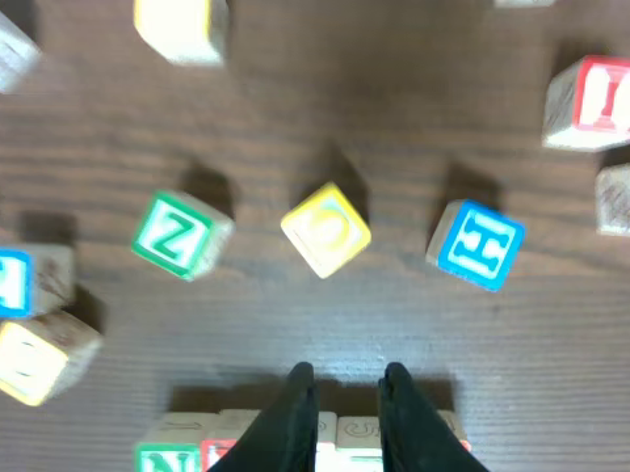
Q1. What's the distance from my viewpoint to the spot at (362, 345), in centimetres?
A1. That's 21.7 cm.

Q2. Quick one: depth of the spot at (187, 157), in centimetres?
A2. Estimated at 22.0 cm.

Q3. Check which of the spot at (339, 239) and the spot at (236, 265) is farther from the camera.
A3. The spot at (236, 265) is deeper.

Q4. does the camera sit more than 9 cm from the spot at (150, 252)
A4. Yes.

Q5. I'd like the distance from the camera to the spot at (563, 386). In centimetres, please.
A5. 21.0 cm, roughly.

Q6. Determine whether the spot at (88, 148) is located at a distance greater than 41 cm from the camera.
A6. No.

Q7. Not the pixel distance, the real one: how far is the spot at (362, 345) from the spot at (339, 239), in centimetres?
A7. roughly 6.5 cm

